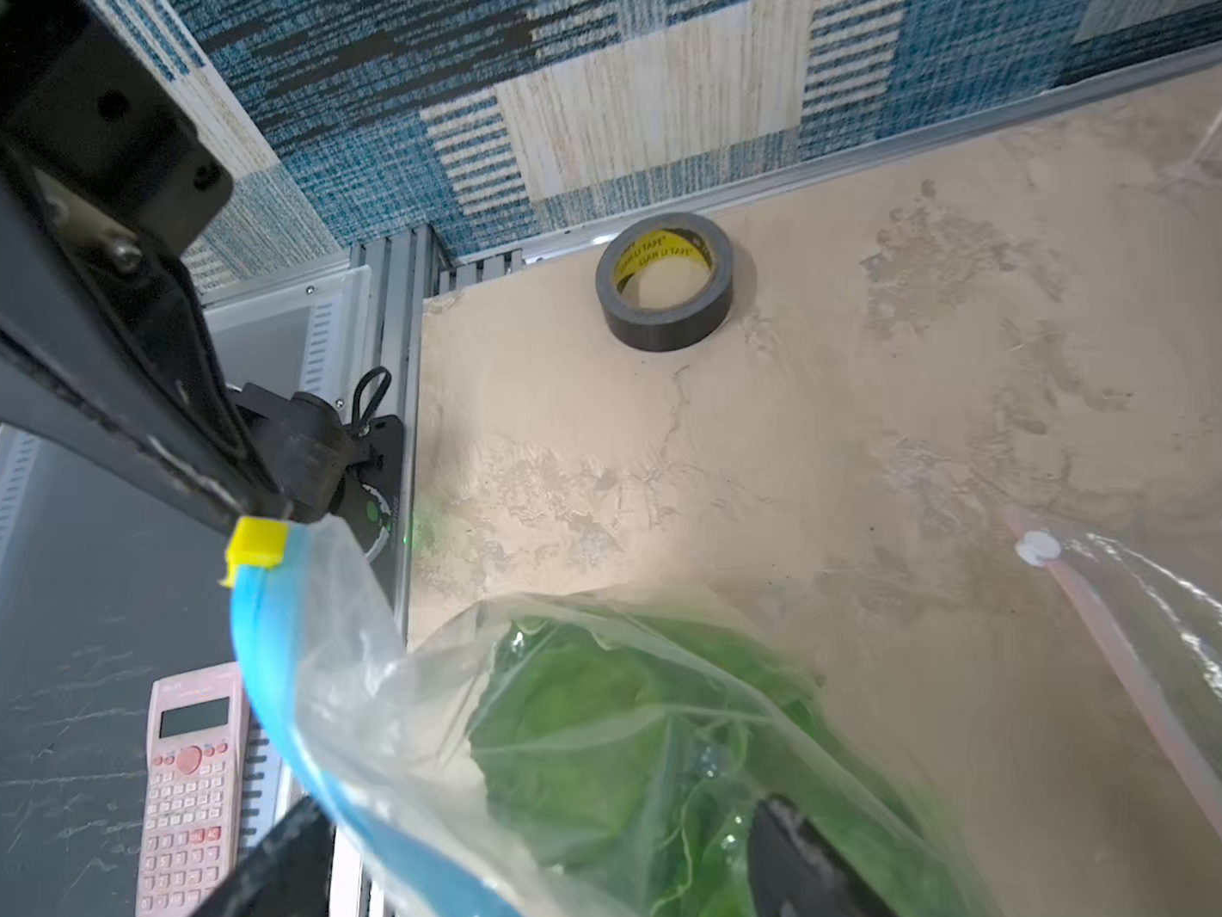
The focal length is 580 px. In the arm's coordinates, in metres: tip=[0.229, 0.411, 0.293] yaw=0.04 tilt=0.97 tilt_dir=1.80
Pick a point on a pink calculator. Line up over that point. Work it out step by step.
Pink calculator: pixel (199, 707)
Going straight down, the gripper lands at: (672, 837)
Offset right in the picture: about -0.341 m
Offset up in the picture: about 0.078 m
Picture right, in the arm's axes = (cos(yaw), sin(yaw)) = (cos(0.04), sin(0.04)) = (0.999, 0.040)
Picture up, in the arm's axes = (-sin(yaw), cos(yaw)) = (-0.040, 0.999)
Move = offset right * picture right + offset up * picture up = -0.341 * (0.999, 0.040) + 0.078 * (-0.040, 0.999) = (-0.344, 0.064) m
Target = tip + move = (0.229, 0.411) + (-0.344, 0.064) = (-0.115, 0.475) m
Length of the move = sqrt((-0.344)^2 + 0.064^2) = 0.350 m
Lined up to begin with (within 0.02 m)? 0.350 >= 0.02, so no
